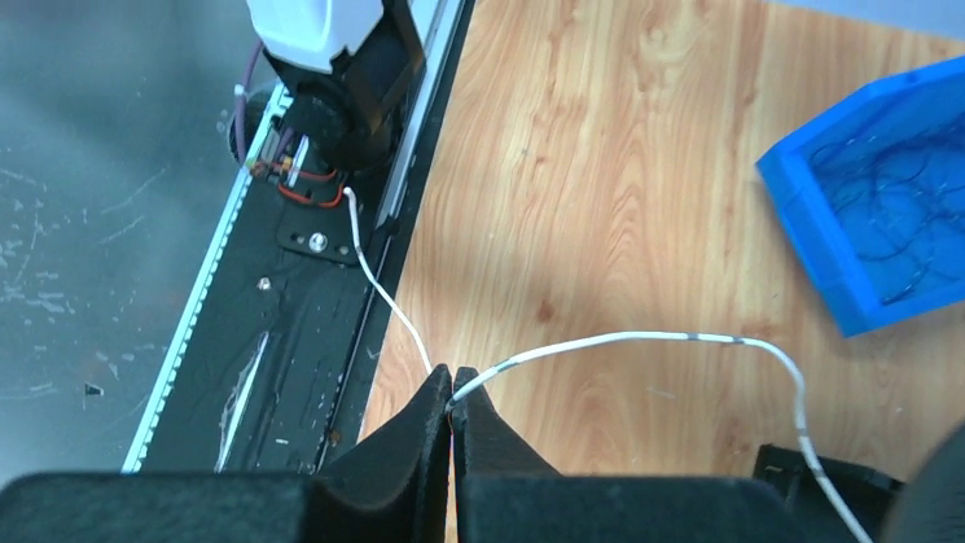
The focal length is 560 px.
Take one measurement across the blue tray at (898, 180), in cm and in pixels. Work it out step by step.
Physical size ≈ 15.0 cm
Edges: (887, 78), (962, 299)
Size in pixels = √((962 − 887)² + (299 − 78)²) = 233 px
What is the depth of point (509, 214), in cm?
45.2
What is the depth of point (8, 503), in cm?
3.3
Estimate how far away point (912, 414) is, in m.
0.423
